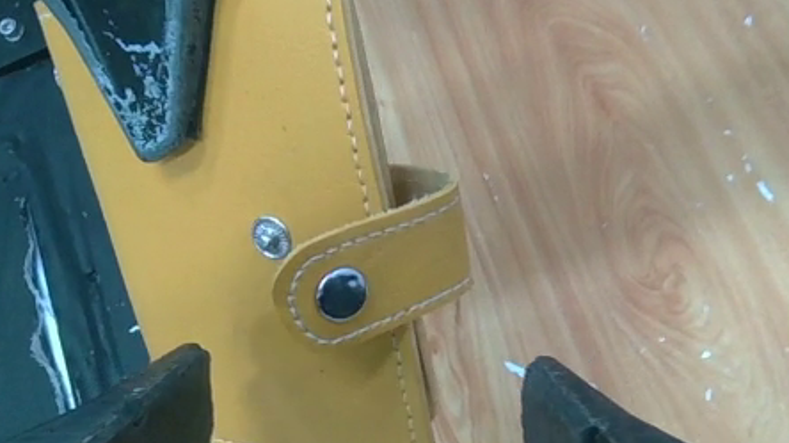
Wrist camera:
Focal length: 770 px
I want to know the distance between the gripper fingertips and the tan wallet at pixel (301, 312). I need it in inches. No need to be exact. Number only.
1

